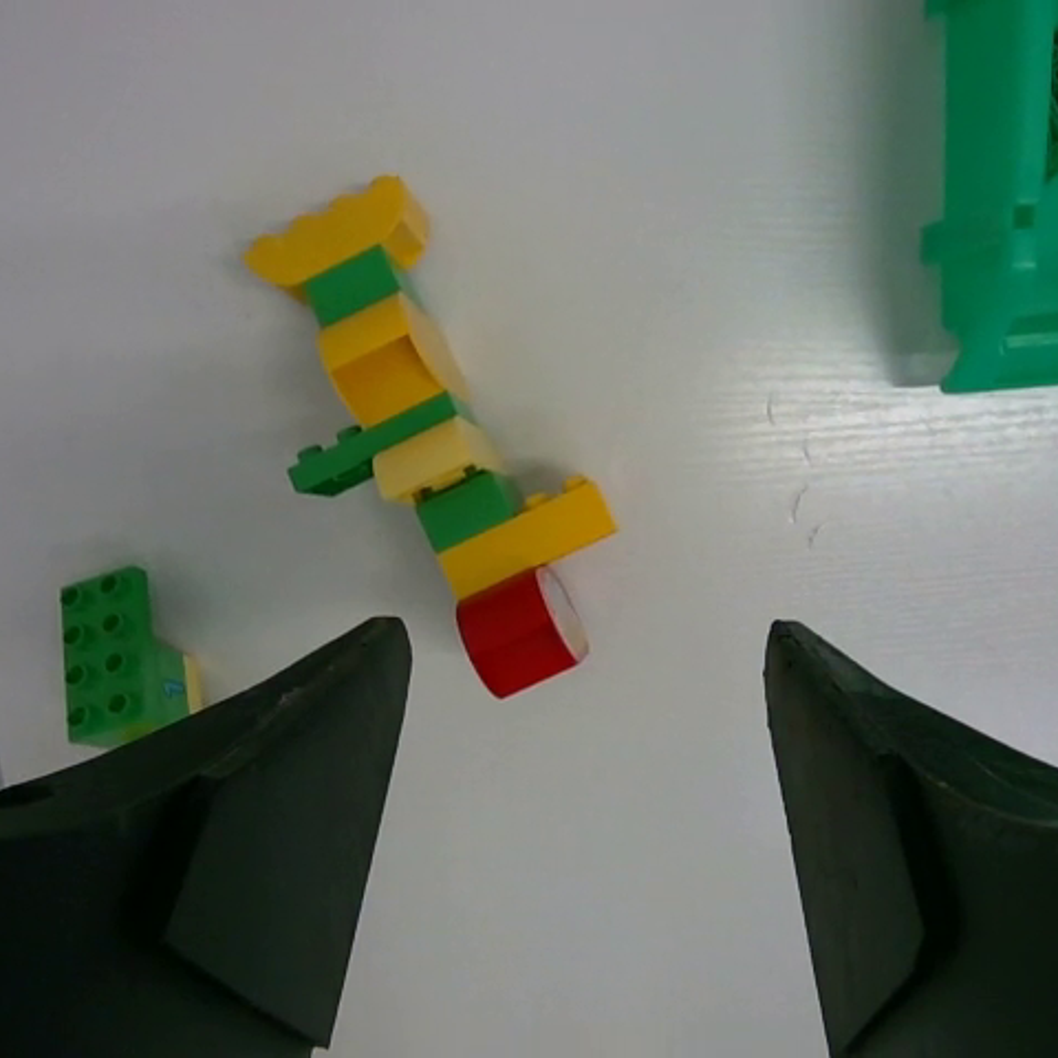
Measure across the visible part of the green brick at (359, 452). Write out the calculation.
Physical size ≈ 6.5 cm
Edges: (293, 486), (458, 403)
Apparent size = sqrt((458 - 293)^2 + (486 - 403)^2) = 185 px
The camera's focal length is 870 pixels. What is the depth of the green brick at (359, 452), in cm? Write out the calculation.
Distance = focal length * physical size / apparent size = 870 * 6.5 / 185 = 30.6 cm
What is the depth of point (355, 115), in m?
0.325
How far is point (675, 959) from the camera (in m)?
0.397
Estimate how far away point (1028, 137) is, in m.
0.257
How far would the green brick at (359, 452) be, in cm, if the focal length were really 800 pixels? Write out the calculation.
Distance = focal length * physical size / apparent size = 800 * 6.5 / 185 = 28.1 cm
